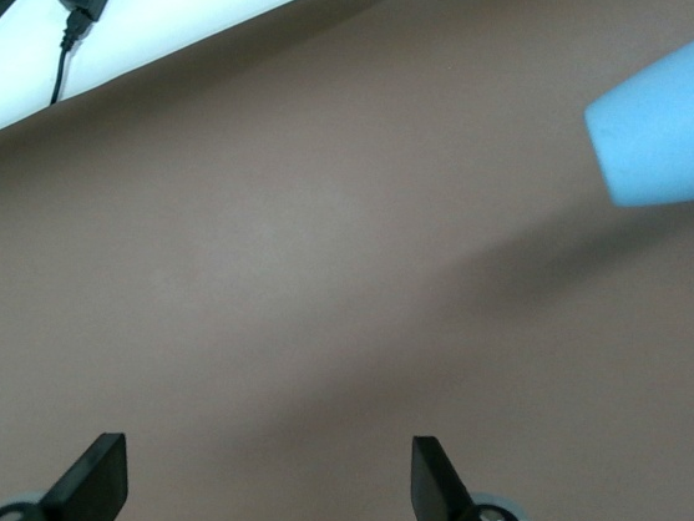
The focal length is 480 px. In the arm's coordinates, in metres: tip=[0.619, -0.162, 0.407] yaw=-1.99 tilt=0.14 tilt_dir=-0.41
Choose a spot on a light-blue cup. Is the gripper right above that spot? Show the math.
Light-blue cup: at (642, 124)
Where the gripper would land: (294, 333)
Gap right in the image ≈ 0.162 m
Gap up in the image ≈ 0.123 m
Image right, in the arm's axes = (cos(yaw), sin(yaw)) = (cos(-1.99), sin(-1.99)) = (-0.407, -0.913)
Image up, in the arm's axes = (-sin(yaw), cos(yaw)) = (0.913, -0.407)
Move = gap right × image right + gap up × image up = 0.162 × (-0.407, -0.913) + 0.123 × (0.913, -0.407) = (0.046, -0.198) m
Target = tip + move = (0.619, -0.162) + (0.046, -0.198) = (0.665, -0.360) m
Distance to move = √(0.046² + (-0.198)²) = 0.203 m
Lined up (within 0.02 m)? 0.203 ≥ 0.02, so no
